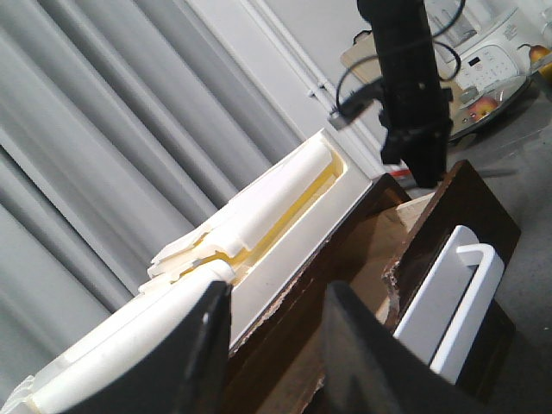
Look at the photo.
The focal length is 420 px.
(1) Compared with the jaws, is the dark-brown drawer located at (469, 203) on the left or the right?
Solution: Right!
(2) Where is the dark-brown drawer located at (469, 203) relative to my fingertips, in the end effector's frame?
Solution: Right: 151mm, down: 52mm, forward: 204mm
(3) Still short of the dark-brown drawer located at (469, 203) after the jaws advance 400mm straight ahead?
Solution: no
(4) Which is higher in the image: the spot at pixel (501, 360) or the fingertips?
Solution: The fingertips
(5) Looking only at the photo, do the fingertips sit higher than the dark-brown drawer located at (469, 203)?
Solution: No
